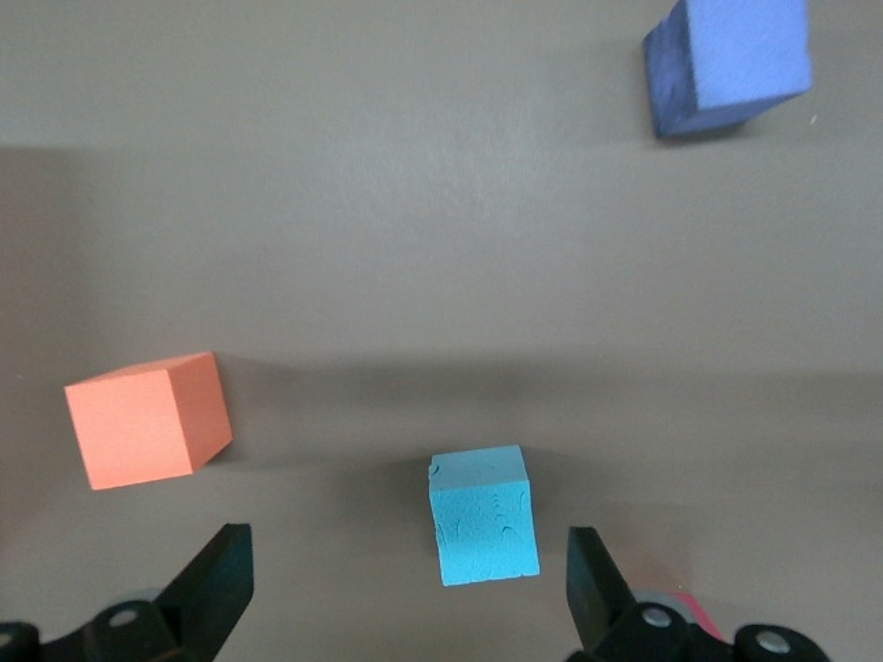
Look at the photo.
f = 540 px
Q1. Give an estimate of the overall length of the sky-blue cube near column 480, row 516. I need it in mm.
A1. 80 mm

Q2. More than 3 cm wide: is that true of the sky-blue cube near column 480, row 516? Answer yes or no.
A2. yes

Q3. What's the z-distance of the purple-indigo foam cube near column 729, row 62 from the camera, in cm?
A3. 27.1 cm

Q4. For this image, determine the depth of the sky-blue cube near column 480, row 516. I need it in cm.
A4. 30.4 cm

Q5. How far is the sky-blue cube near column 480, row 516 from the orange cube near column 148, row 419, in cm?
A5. 19.5 cm

